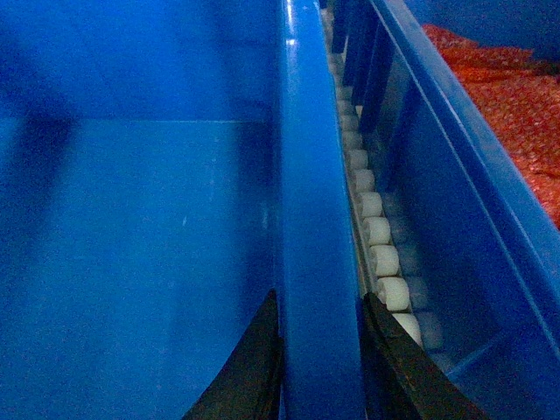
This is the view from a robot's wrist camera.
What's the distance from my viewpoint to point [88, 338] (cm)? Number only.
22.0

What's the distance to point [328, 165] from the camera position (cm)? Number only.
9.4

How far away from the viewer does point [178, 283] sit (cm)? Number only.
23.6

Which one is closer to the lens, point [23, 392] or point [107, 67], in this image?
point [23, 392]

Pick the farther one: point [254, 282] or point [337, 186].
point [254, 282]

